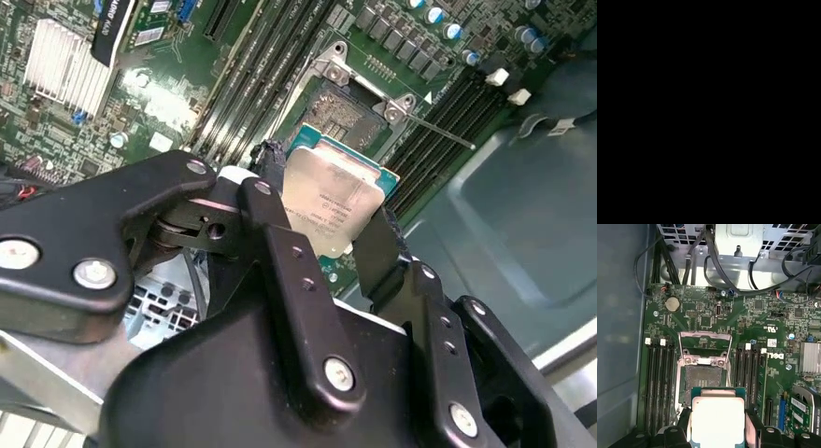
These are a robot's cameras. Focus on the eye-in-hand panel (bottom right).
For this photo, is the cpu at (718, 420) or the socket at (703, 378) closer to the camera? Answer in a sentence. -> The nearer one is the cpu.
Need the farther of the point at (744, 327) and the point at (605, 285) from the camera. Answer in a sentence. -> That's the point at (744, 327).
Give me the depth of the point at (609, 318). Round it. Tell me briefly. -> 18 cm from the camera.
So which is further, the point at (714, 242) or the point at (669, 299)? Answer in a sentence. -> The point at (669, 299) is further.
For the point at (638, 338) and the point at (614, 337), whose distance to the camera is larger? Answer in a sentence. -> The point at (638, 338) is further.
